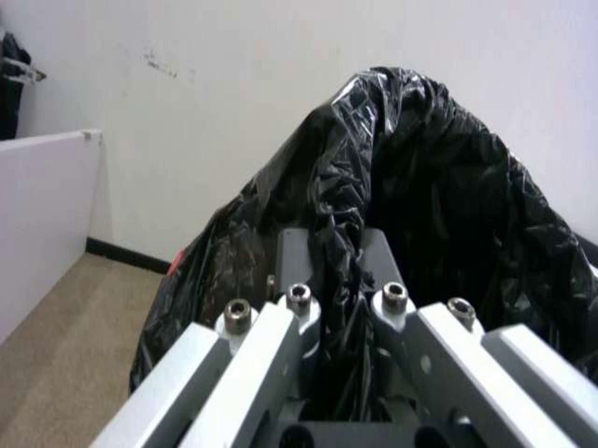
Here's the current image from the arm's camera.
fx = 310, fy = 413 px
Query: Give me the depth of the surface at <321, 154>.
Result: 5.4 in
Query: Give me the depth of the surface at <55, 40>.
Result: 45.0 in
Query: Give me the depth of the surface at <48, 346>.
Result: 32.5 in
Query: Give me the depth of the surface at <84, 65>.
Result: 46.4 in
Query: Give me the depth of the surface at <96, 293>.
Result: 42.9 in
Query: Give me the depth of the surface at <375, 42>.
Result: 56.2 in
